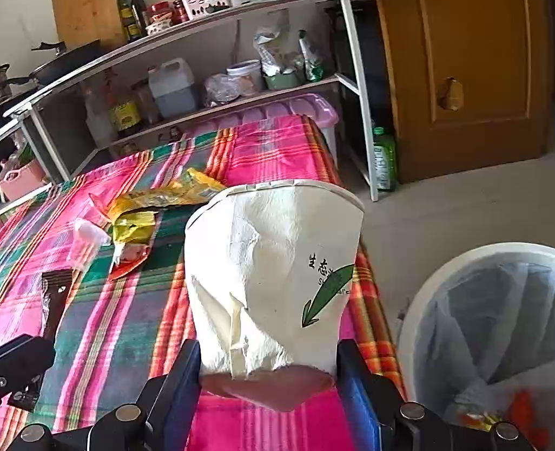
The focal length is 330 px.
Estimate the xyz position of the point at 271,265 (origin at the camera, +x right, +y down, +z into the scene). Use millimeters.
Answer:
(-2, 14, 116)

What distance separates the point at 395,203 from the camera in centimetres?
112.0

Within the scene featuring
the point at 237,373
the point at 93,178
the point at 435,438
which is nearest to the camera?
the point at 435,438

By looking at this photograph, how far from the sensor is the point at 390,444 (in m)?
0.063

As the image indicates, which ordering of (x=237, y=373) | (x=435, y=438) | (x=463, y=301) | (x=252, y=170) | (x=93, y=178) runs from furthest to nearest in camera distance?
1. (x=93, y=178)
2. (x=252, y=170)
3. (x=463, y=301)
4. (x=237, y=373)
5. (x=435, y=438)

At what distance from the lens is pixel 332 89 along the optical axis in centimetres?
123.3

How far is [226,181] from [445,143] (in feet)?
3.411

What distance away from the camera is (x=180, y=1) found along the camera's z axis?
1023 millimetres

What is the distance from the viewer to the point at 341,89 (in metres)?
1.217

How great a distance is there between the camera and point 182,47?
1.155m

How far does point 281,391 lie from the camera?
0.101 metres

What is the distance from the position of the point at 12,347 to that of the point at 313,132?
40.6 cm

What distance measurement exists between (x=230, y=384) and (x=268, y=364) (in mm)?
17

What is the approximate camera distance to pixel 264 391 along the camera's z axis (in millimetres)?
100

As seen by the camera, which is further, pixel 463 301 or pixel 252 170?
pixel 252 170

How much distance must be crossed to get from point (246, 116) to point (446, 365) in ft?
3.547

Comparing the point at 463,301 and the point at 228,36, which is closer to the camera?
the point at 463,301

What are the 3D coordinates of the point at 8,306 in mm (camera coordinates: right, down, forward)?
(-310, 83, 283)

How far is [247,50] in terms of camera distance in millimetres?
1208

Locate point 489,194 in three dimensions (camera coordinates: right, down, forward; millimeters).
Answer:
(780, -136, 1053)

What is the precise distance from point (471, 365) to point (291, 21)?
1.258 metres

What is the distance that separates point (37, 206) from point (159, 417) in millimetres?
612

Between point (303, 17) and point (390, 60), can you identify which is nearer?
point (390, 60)
